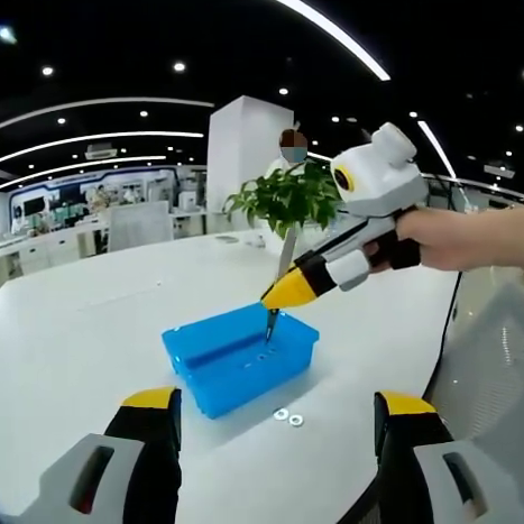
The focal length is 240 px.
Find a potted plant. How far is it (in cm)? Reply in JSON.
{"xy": [291, 198], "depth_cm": 70.5}
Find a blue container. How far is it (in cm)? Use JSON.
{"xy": [228, 366], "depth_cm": 29.6}
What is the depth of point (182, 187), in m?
4.532
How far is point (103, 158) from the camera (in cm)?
350.6
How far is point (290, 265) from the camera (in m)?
0.221
